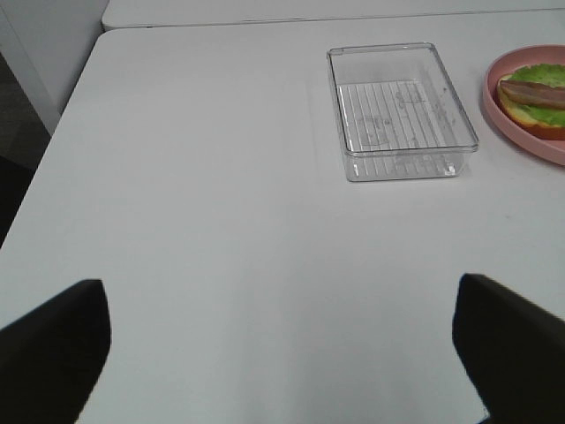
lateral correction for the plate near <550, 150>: right
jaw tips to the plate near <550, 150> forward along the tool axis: 33.9 centimeters
